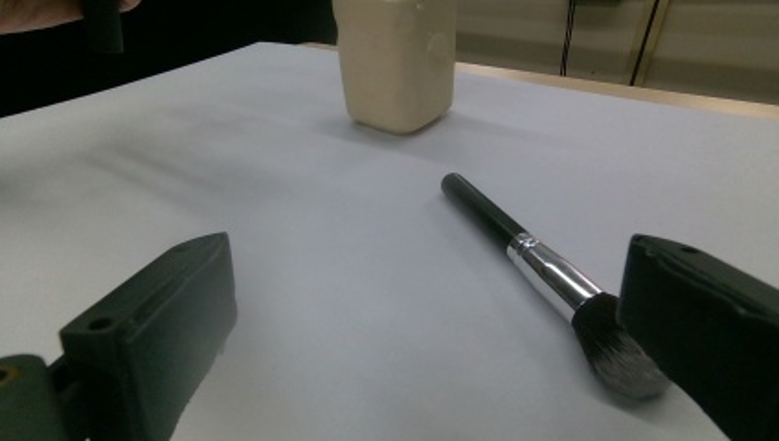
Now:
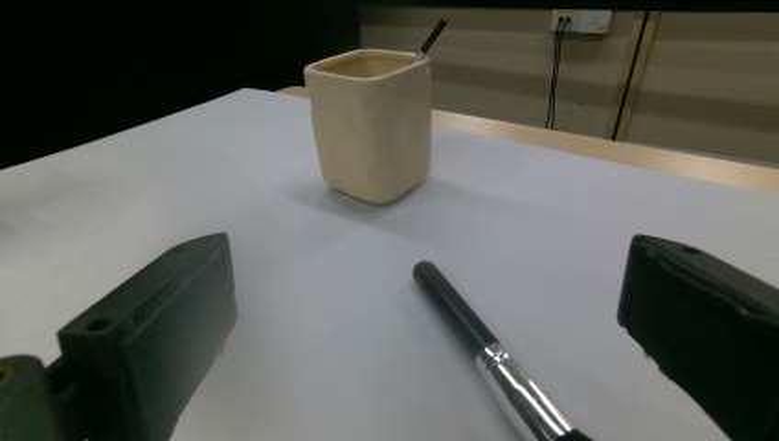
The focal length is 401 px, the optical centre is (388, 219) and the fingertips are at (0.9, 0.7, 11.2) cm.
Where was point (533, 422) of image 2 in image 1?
[564, 290]
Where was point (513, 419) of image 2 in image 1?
[544, 293]
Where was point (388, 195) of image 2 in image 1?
[412, 124]
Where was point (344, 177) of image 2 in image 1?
[369, 106]
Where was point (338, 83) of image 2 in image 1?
[369, 4]
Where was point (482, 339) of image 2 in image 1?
[512, 231]
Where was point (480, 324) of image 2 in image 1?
[509, 219]
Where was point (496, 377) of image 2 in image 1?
[527, 259]
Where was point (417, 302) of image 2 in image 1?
[446, 210]
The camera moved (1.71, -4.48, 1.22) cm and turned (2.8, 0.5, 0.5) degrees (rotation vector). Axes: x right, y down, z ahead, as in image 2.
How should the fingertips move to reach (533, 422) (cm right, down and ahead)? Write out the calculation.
Match in image 1: (564, 290)
Lens distortion: small
With the camera's turn undone = (564, 290) rotated by (-2.8, -0.5, -0.5) degrees = (562, 309)
Parallax in y = 309 - 422 = -113 px
Pixels from centre = 309 - 219 = 90 px
Depth = (focal length * move down - pixels from centre * move ahead) / parallax = (401 * (-4.48) - 90 * 1.22) / (-113) = (-1796.48 - 109.8) / (-113) = -1906.28 / (-113) = 16.9 cm
Right of the camera = (x - centre x) * depth / focal length = (533 - 388) * 16.9 / 401 = 6.1 cm
Down from the camera = (y - centre y) * depth / focal length = (422 - 219) * 16.9 / 401 = 8.6 cm
Offset = (right, down, depth) - fingertips = (6.1, 8.6, 16.9) - (0.9, 0.7, 11.2) = (5.2, 7.9, 5.7) cm
Would the fingertips close on that exact spot? no
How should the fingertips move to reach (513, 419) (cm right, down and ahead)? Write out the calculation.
Match in image 1: (544, 293)
Lens distortion: small
With the camera's turn undone = (544, 293) rotated by (-2.8, -0.5, -0.5) degrees = (542, 312)
Parallax in y = 312 - 419 = -107 px
Pixels from centre = 312 - 219 = 93 px
Depth = (focal length * move down - pixels from centre * move ahead) / parallax = (401 * (-4.48) - 93 * 1.22) / (-107) = (-1796.48 - 113.46) / (-107) = -1909.94 / (-107) = 17.8 cm
Right of the camera = (x - centre x) * depth / focal length = (513 - 388) * 17.8 / 401 = 5.5 cm
Down from the camera = (y - centre y) * depth / focal length = (419 - 219) * 17.8 / 401 = 8.9 cm
Offset = (right, down, depth) - fingertips = (5.5, 8.9, 17.8) - (0.9, 0.7, 11.2) = (4.6, 8.2, 6.6) cm
Would the fingertips close on that exact spot? no
